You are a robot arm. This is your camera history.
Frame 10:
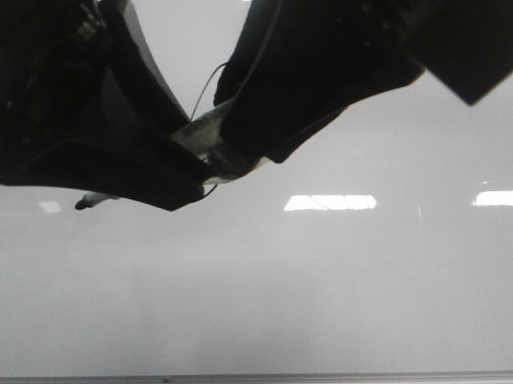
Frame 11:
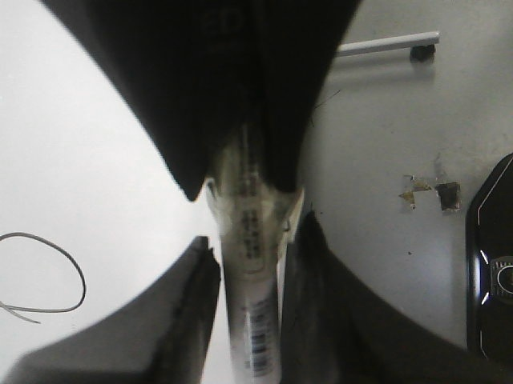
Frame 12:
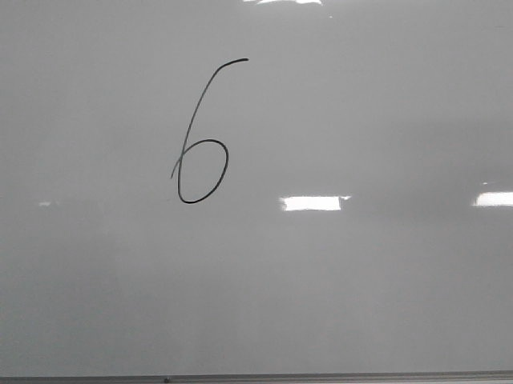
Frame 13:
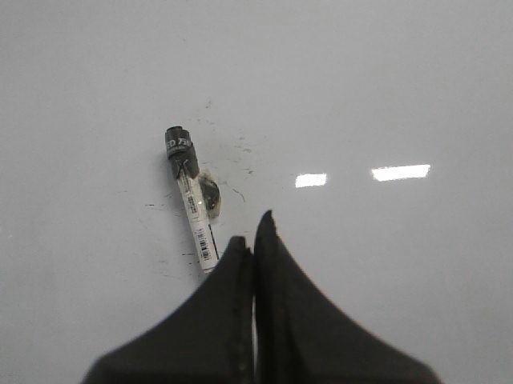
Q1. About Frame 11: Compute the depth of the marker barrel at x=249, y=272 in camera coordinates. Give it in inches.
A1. around 4.0 inches

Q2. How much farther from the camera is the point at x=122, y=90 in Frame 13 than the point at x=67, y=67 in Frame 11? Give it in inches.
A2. 1.9 inches

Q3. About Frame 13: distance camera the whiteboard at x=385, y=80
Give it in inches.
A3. around 13.2 inches

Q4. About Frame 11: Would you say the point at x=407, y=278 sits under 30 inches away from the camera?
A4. no

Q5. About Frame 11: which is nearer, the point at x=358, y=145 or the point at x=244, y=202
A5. the point at x=244, y=202

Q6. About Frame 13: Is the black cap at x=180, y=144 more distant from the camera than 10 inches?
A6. yes

